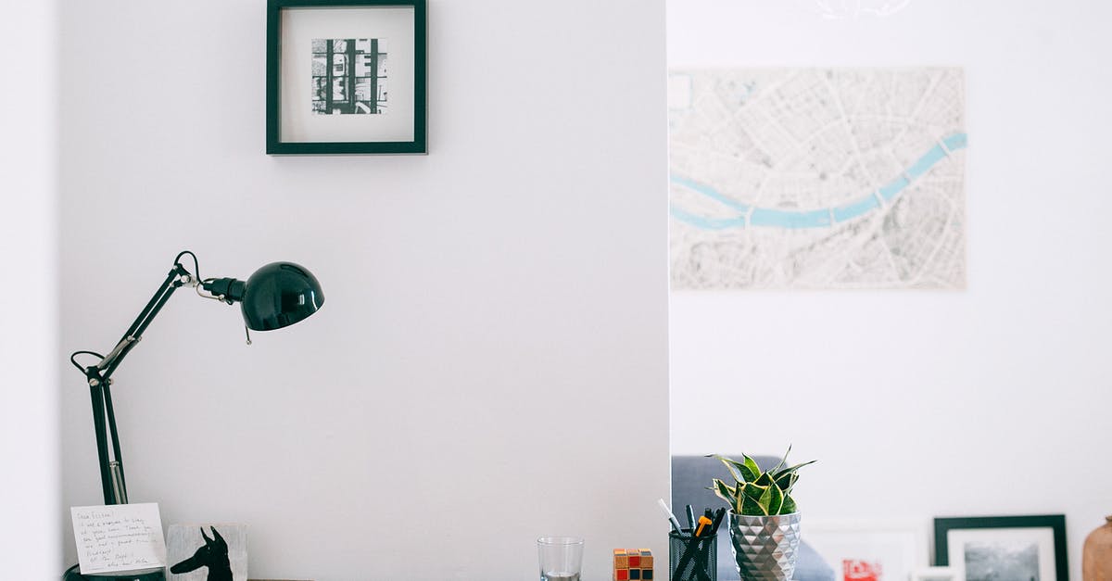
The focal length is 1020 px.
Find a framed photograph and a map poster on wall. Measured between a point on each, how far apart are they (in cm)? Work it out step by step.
Framed photograph: at (1003, 547), depth: about 283.7 cm
Map poster on wall: at (817, 179), depth: about 288.1 cm
Difference across the image: about 114.5 cm
Depth difference = 288.1 - 283.7 = 4.4 cm
Straight-line distance = sqrt(difference across the image^2 + depth difference^2) = sqrt(114.5^2 + 4.4^2) = 114.6 cm
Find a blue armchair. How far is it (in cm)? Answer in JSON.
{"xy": [702, 498], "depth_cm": 270.9}
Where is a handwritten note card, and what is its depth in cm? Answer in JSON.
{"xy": [118, 537], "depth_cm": 164.0}
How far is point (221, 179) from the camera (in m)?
1.727
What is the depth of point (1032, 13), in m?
2.884
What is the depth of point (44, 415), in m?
1.685
